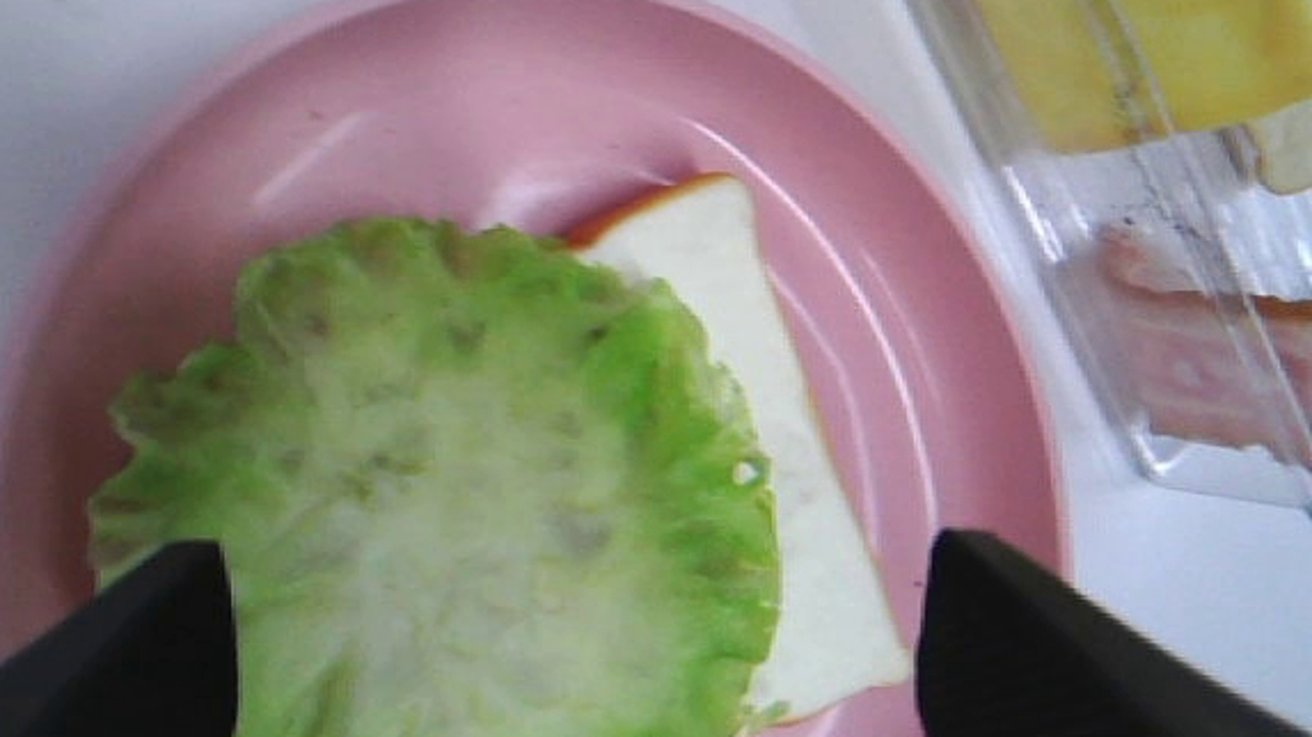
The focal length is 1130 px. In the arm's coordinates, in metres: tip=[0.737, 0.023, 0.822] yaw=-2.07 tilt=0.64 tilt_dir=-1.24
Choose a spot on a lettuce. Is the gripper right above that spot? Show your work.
Lettuce: pixel (456, 598)
Spot straight below the gripper: (383, 551)
Error right in the image ≈ 0.013 m
Error up in the image ≈ -0.008 m
Image right, in the arm's axes = (cos(yaw), sin(yaw)) = (cos(-2.07), sin(-2.07)) = (-0.479, -0.878)
Image up, in the arm's axes = (-sin(yaw), cos(yaw)) = (0.878, -0.479)
Move = error right × image right + error up × image up = 0.013 × (-0.479, -0.878) + (-0.008) × (0.878, -0.479) = (-0.013, -0.008) m
Target = tip + move = (0.737, 0.023) + (-0.013, -0.008) = (0.724, 0.015) m
Length of the move = √((-0.013)² + (-0.008)²) = 0.015 m
Lined up (within 0.02 m)? 0.015 < 0.02, so yes
